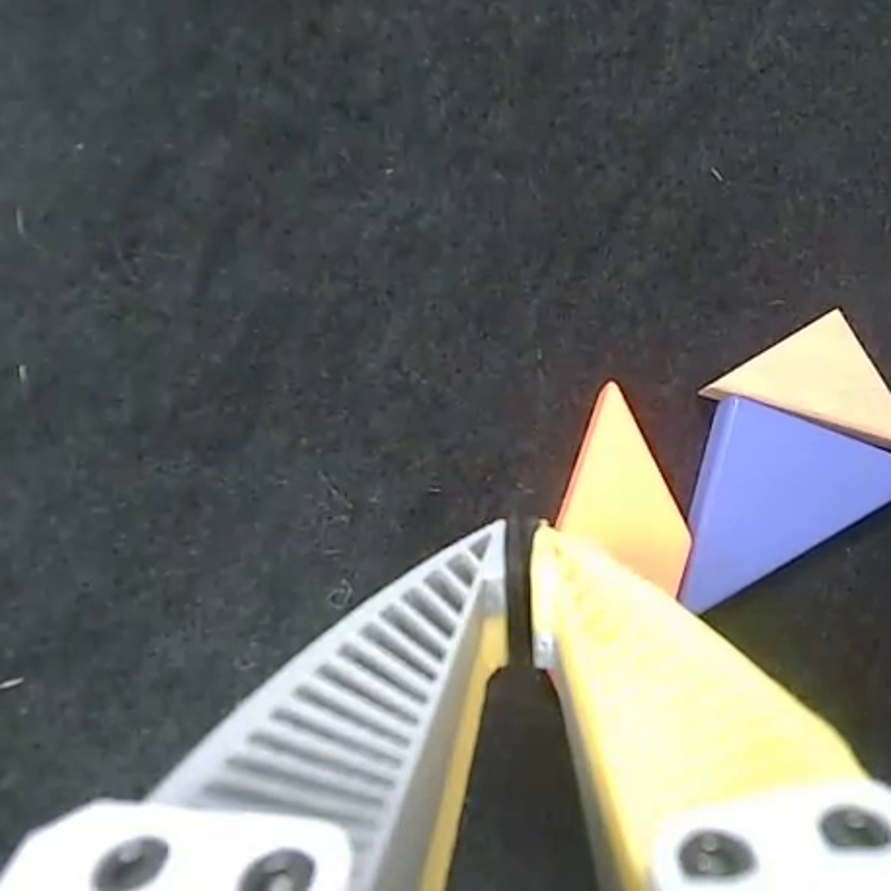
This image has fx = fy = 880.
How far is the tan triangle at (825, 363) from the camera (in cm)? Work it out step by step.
Physical span: about 2.3 cm
Edges: (810, 418), (840, 313)
Span in pixels = sqrt((840 - 810)^2 + (418 - 313)^2) = 109 px
Depth = focal length * physical span / span in pixels = 880 * 2.3 / 109 = 18.6 cm
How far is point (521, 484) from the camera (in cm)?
17.1
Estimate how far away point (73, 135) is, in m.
0.166
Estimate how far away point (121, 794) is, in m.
0.146
